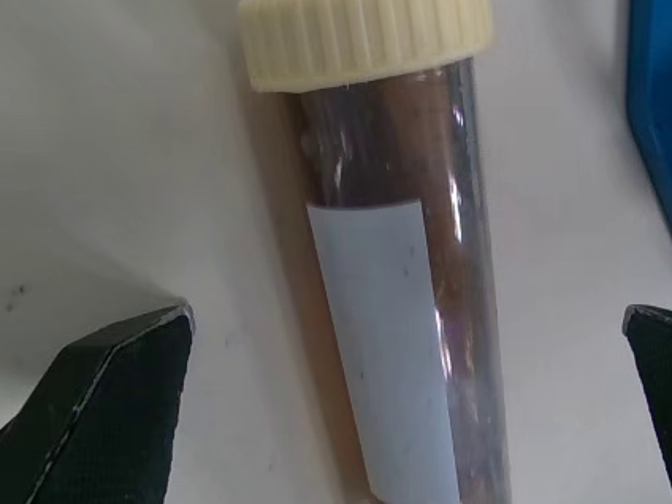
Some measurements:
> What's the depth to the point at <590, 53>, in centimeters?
12.5 cm
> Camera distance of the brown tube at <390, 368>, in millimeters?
97 mm
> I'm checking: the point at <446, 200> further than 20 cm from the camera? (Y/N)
N
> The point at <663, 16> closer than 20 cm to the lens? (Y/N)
Y
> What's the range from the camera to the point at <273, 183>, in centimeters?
10.3 cm
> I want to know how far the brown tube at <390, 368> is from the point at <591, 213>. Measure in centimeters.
6.7 cm
